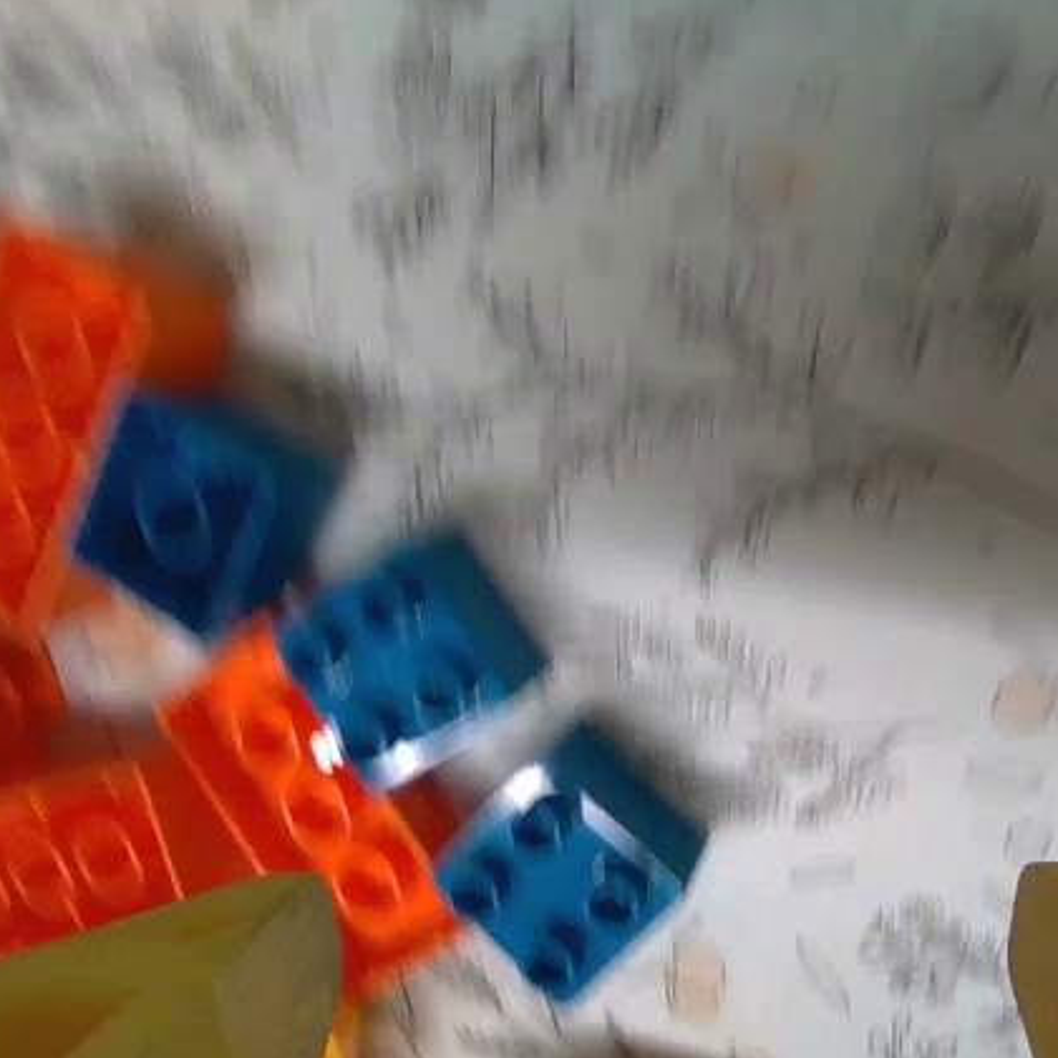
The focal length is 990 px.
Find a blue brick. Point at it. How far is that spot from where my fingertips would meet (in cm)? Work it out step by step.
Where the fingertips would meet: pixel (674, 913), depth ≈ 9.3 cm
Blue brick: pixel (411, 646), depth ≈ 15.4 cm
Forward = object depth - fingertip depth = 15.4 - 9.3 = 6.1 cm
Right of the fingertips ≈ -4.0 cm
Down from the fingertips ≈ -1.9 cm
Straight-line distance = sqrt(forward^2 + right^2 + down^2) = sqrt(6.1^2 + (-4.0)^2 + (-1.9)^2) = 7.5 cm
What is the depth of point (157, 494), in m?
0.159
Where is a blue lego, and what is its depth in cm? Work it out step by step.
Location: (573, 855)
Edge pixels: (494, 940), (648, 783)
Apparent size = sqrt((648 - 494)^2 + (940 - 783)^2) = 220 px
Real size ≈ 3.5 cm
Distance from the camera = focal length * real size / apparent size = 990 * 3.5 / 220 = 15.8 cm
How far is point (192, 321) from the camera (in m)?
0.166
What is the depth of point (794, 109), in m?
0.146
